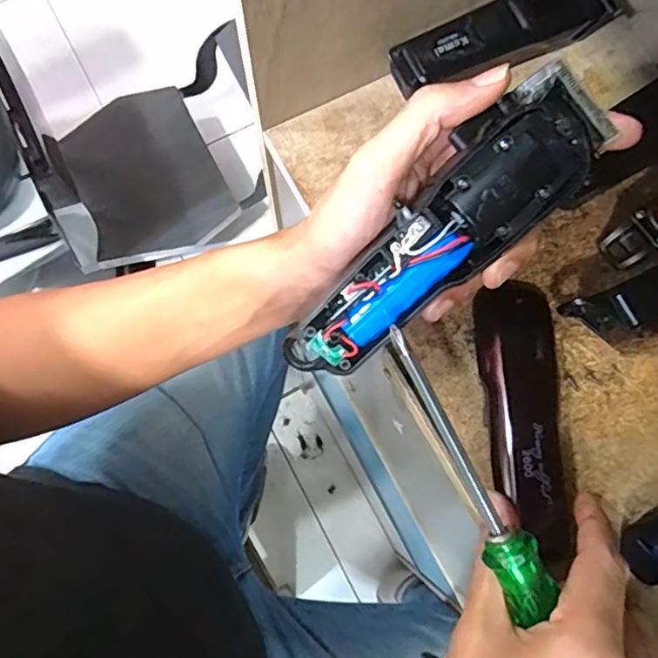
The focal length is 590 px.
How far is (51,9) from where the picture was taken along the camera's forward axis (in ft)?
4.657

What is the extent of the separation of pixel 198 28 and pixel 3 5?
0.480 m

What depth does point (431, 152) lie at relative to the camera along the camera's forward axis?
10.95 inches

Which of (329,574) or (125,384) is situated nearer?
(125,384)

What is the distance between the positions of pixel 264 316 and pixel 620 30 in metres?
0.296

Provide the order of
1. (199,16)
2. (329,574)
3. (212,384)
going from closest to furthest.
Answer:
(212,384) < (329,574) < (199,16)

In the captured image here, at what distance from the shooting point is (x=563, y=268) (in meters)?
0.344

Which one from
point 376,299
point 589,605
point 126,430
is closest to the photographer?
point 589,605

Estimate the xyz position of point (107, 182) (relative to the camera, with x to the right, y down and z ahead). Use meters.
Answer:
(-0.425, -0.281, 1.130)

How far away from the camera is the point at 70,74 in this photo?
1.399m

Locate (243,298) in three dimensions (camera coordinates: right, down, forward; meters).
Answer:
(-0.046, -0.017, 0.315)

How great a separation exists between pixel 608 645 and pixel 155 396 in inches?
19.06

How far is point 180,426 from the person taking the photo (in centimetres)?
60.0

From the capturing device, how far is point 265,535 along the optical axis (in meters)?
1.158

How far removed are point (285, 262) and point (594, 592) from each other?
0.644 ft

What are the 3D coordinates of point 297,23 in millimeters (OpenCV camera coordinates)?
(-16, -151, 292)

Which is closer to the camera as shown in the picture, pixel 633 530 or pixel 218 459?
pixel 633 530

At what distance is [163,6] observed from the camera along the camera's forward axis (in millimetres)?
1414

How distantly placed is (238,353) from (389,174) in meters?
0.458

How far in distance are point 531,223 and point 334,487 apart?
3.165 feet

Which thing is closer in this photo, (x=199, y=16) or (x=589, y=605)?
(x=589, y=605)

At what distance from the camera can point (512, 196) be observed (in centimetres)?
25.4

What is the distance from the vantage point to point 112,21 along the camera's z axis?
55.67 inches
